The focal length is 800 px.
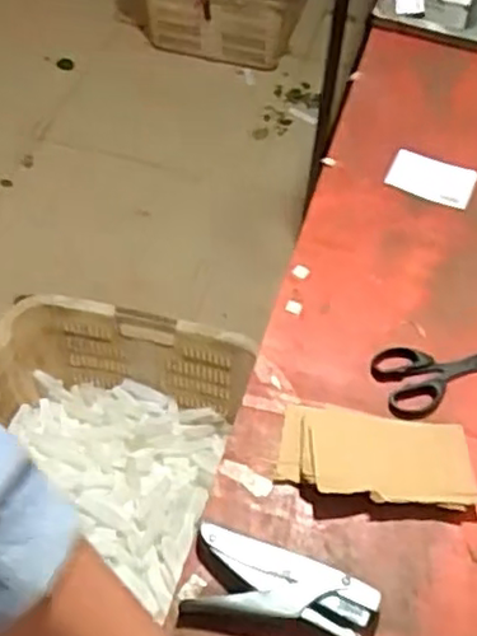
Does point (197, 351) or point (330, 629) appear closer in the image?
point (330, 629)

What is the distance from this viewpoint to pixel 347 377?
77.5 cm

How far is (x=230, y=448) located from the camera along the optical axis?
733 millimetres

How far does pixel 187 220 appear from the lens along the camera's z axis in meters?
2.005

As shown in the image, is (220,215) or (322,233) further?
(220,215)

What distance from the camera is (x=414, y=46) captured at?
111.0 cm

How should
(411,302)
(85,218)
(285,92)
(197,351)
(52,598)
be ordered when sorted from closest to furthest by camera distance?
(52,598), (411,302), (197,351), (85,218), (285,92)

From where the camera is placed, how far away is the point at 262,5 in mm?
2130

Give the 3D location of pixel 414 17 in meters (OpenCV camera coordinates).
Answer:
(0.252, -0.432, 1.142)

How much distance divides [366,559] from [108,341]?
0.863m

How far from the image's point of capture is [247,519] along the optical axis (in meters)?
0.697

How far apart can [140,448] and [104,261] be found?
70.0cm

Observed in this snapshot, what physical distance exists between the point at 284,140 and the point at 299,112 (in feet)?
0.392

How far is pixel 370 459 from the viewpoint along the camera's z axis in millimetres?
702

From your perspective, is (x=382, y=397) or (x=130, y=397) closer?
(x=382, y=397)

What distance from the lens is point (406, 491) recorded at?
0.686 m

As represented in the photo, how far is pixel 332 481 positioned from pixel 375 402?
10.9cm

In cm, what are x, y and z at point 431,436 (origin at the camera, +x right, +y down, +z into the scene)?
(17.3, 10.6, 71.9)

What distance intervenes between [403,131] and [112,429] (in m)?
0.768

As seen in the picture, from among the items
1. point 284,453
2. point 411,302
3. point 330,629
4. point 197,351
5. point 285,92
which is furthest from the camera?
point 285,92

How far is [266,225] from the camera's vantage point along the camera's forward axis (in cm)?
201.8

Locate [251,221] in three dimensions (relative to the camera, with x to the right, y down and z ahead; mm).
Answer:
(32, -244, 2020)

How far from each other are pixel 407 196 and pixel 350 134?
4.90 inches
